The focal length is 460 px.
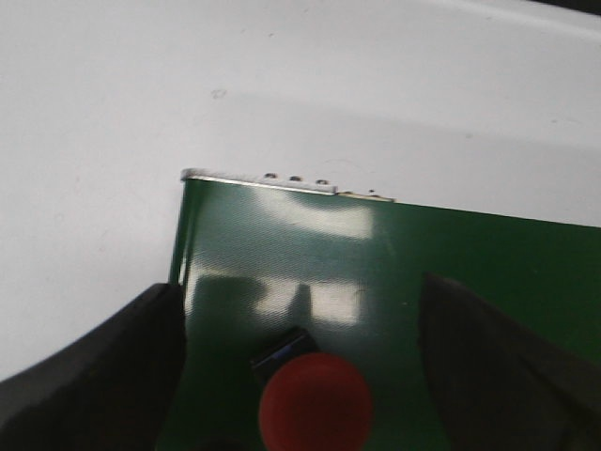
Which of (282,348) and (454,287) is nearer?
(454,287)

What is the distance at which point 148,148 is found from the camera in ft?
0.999

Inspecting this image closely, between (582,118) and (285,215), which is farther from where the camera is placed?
(582,118)

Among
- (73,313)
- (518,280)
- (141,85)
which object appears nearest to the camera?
(518,280)

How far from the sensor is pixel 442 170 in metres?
0.325

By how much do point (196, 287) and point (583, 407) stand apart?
0.612 feet

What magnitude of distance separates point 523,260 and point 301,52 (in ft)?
0.657

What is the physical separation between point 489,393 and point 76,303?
263 mm

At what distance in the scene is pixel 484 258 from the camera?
247mm

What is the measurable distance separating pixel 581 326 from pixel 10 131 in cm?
35.6

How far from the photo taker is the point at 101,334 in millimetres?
87

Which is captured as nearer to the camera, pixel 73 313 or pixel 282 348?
pixel 282 348

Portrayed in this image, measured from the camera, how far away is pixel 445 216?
24.8cm

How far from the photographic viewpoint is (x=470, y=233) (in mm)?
248

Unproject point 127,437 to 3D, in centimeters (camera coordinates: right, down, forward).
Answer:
(-3.2, 4.3, 8.6)

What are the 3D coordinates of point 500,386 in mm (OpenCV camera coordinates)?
(36, 32, 83)

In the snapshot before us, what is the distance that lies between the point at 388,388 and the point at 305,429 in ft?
0.259

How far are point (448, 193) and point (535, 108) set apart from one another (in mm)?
96

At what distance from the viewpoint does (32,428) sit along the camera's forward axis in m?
0.060

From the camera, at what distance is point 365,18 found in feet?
1.120

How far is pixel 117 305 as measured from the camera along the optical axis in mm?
286

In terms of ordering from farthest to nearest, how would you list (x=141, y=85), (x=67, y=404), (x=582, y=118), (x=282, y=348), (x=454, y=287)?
(x=582, y=118) → (x=141, y=85) → (x=282, y=348) → (x=454, y=287) → (x=67, y=404)

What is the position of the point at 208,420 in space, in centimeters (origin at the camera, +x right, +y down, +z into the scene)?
(-4.4, 10.1, 21.7)
